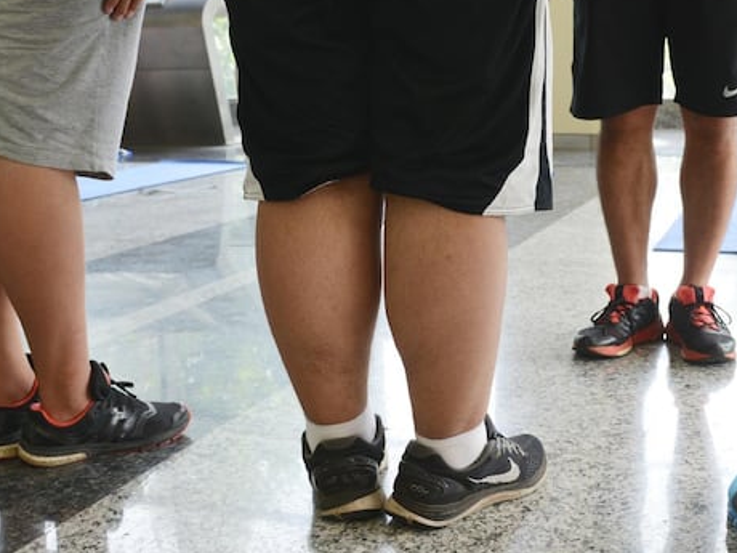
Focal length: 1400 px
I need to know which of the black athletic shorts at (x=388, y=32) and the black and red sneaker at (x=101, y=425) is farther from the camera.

The black and red sneaker

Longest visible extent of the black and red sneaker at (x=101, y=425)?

0.23 m

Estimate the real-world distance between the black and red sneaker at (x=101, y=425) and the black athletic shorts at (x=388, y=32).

0.73 m

